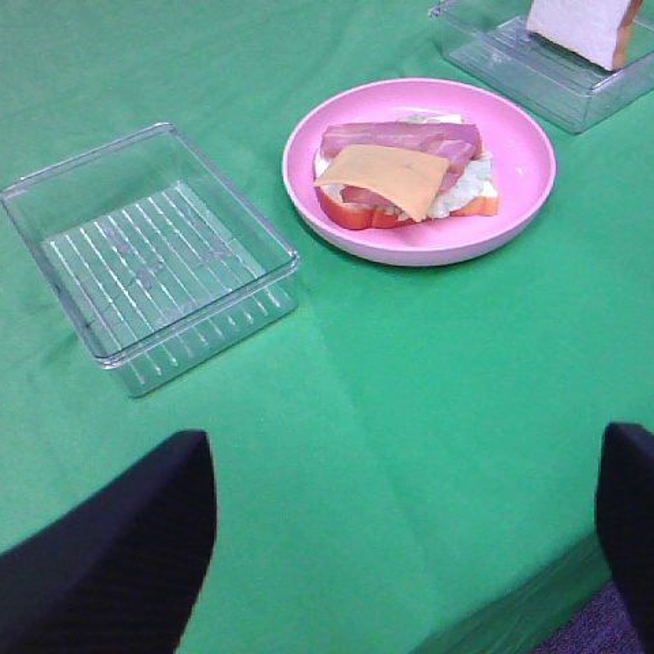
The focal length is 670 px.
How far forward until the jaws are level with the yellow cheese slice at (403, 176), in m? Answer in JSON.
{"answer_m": 0.379}
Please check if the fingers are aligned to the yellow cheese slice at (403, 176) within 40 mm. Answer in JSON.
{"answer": true}
